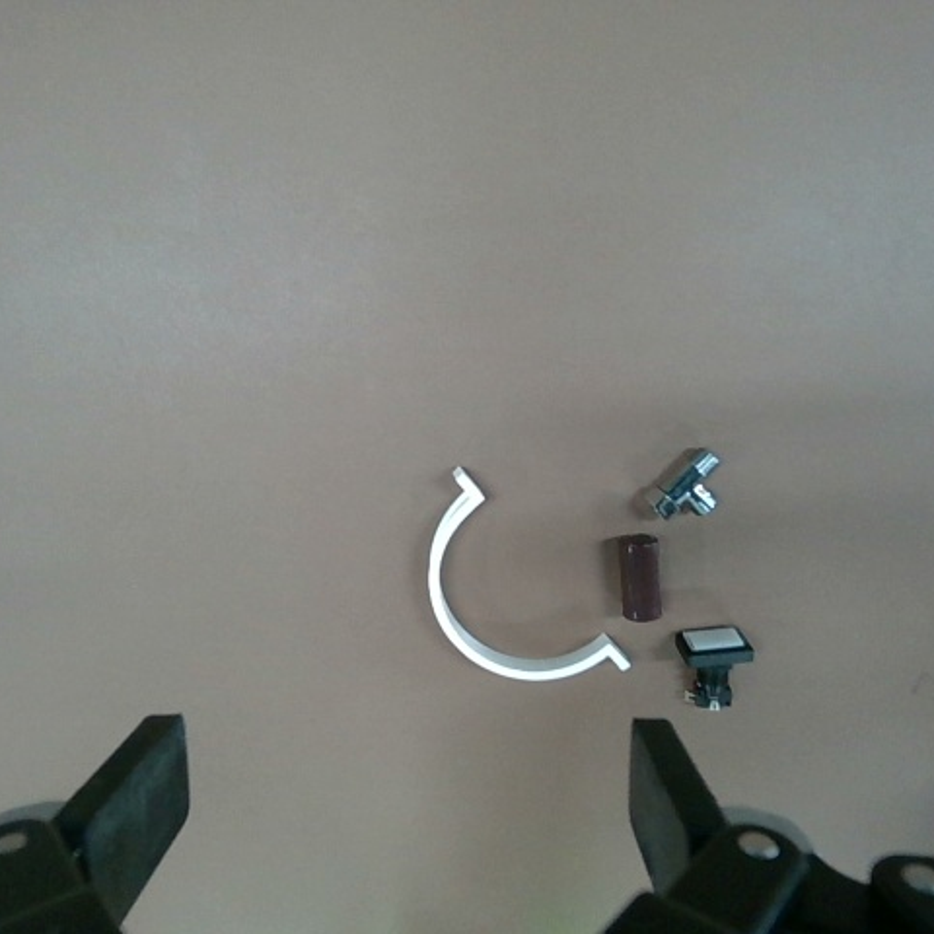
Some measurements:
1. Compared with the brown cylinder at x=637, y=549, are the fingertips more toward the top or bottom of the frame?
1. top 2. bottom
2
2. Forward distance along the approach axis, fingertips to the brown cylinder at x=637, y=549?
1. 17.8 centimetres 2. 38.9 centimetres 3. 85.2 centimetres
2
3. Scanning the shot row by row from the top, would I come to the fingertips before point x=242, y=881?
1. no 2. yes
2
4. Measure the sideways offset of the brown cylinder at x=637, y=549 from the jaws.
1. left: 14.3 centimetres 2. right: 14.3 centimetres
2
